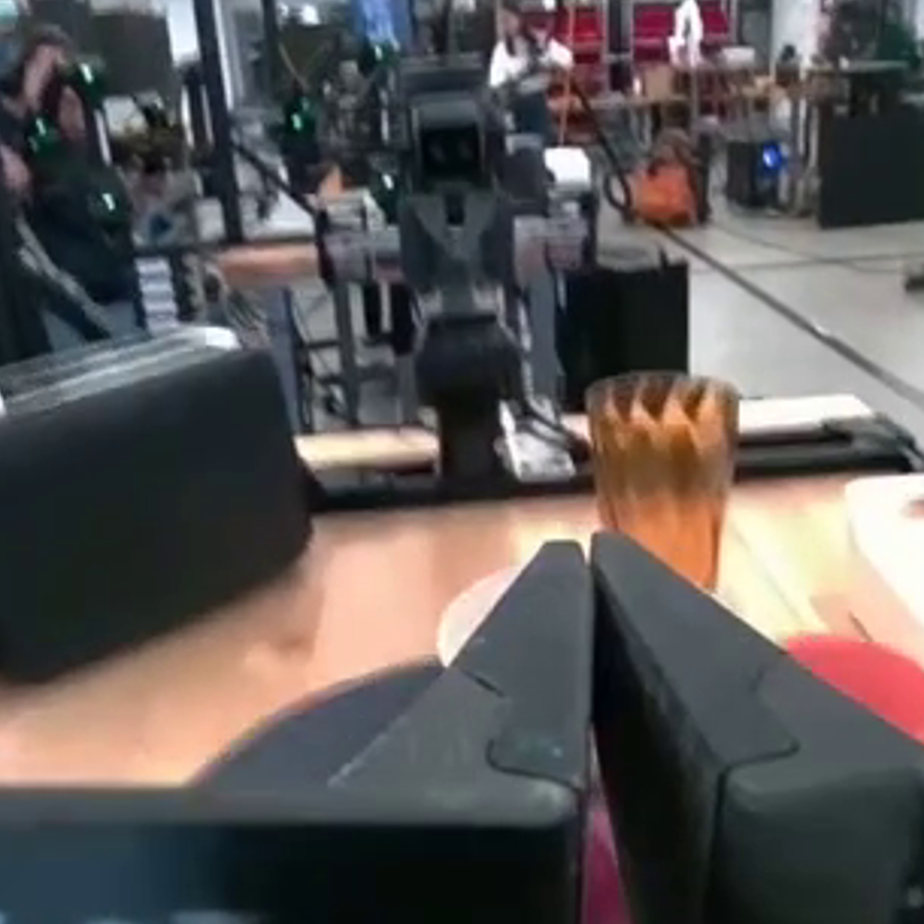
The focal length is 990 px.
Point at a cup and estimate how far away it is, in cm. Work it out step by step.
Pixel: (664, 419)
Edge pixels: (595, 481), (731, 481)
Size in pixels = 731 − 595 = 136 px
True size ≈ 8.5 cm
Distance from the camera = focal length × true size ÷ size in pixels = 990 × 8.5 ÷ 136 = 61.9 cm
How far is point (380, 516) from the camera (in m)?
0.84
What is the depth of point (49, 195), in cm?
227.0
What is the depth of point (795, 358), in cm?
380.5
